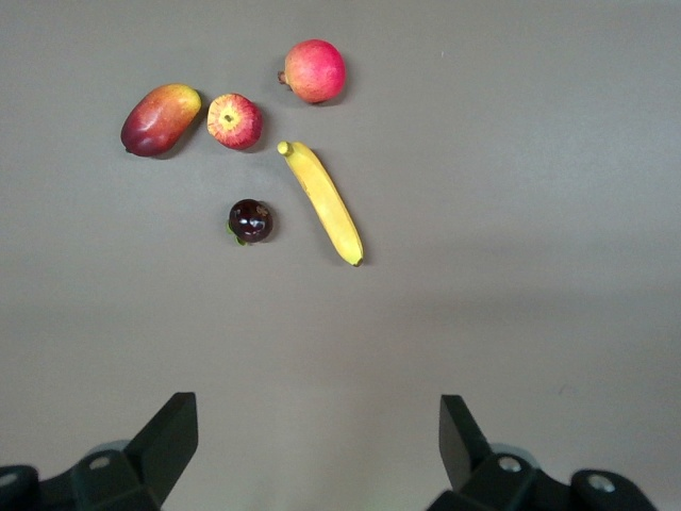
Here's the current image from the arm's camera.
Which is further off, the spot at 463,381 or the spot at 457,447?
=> the spot at 463,381
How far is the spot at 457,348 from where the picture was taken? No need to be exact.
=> 0.63 m
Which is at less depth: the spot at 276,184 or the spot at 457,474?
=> the spot at 457,474
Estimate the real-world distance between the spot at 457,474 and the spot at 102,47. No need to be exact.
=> 0.69 m
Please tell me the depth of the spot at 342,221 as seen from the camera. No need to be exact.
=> 0.56 m
